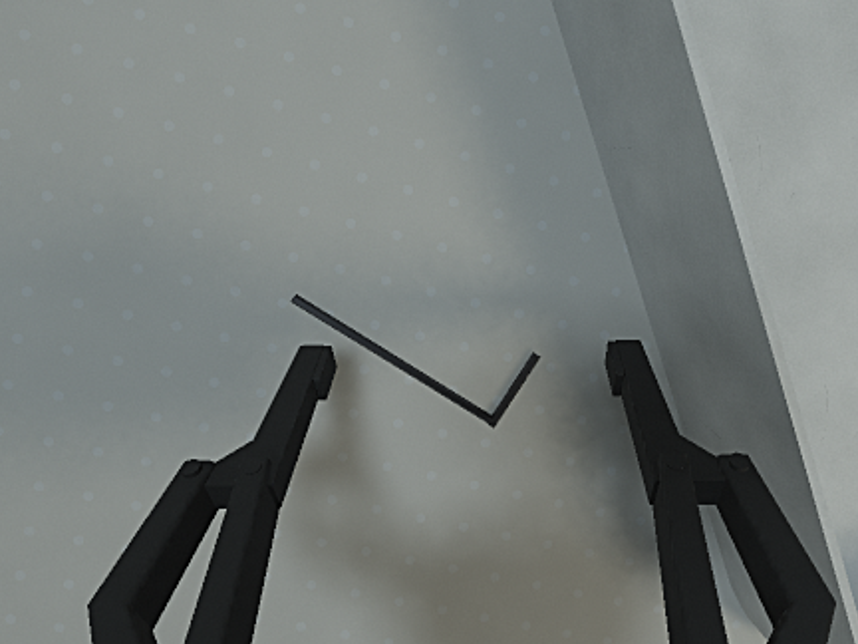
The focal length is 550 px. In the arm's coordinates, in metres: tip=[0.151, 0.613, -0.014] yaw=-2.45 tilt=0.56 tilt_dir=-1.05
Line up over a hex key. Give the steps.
Hex key: at (418, 372)
Going straight down, the gripper lands at: (466, 342)
Error right in the picture: about -0.017 m
Error up in the picture: about -0.009 m
Picture right, in the arm's axes = (cos(yaw), sin(yaw)) = (cos(-2.45), sin(-2.45)) = (-0.770, -0.638)
Picture up, in the arm's axes = (-sin(yaw), cos(yaw)) = (0.638, -0.770)
Move = error right * picture right + error up * picture up = -0.017 * (-0.770, -0.638) + (-0.009) * (0.638, -0.770) = (0.007, 0.018) m
Target = tip + move = (0.151, 0.613) + (0.007, 0.018) = (0.158, 0.631) m
Length of the move = sqrt(0.007^2 + 0.018^2) = 0.019 m
Lined up before moving (within 0.02 m)? 0.019 < 0.02, so yes
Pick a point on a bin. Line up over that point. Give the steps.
Bin: at (853, 193)
Going straight down, the gripper lands at: (466, 342)
Error right in the picture: about 0.142 m
Error up in the picture: about 0.050 m
Picture right, in the arm's axes = (cos(yaw), sin(yaw)) = (cos(-2.45), sin(-2.45)) = (-0.770, -0.638)
Picture up, in the arm's axes = (-sin(yaw), cos(yaw)) = (0.638, -0.770)
Move = error right * picture right + error up * picture up = 0.142 * (-0.770, -0.638) + 0.050 * (0.638, -0.770) = (-0.077, -0.129) m
Target = tip + move = (0.151, 0.613) + (-0.077, -0.129) = (0.074, 0.484) m
Length of the move = sqrt((-0.077)^2 + (-0.129)^2) = 0.150 m
Lined up before moving (within 0.02 m)? 0.150 >= 0.02, so no
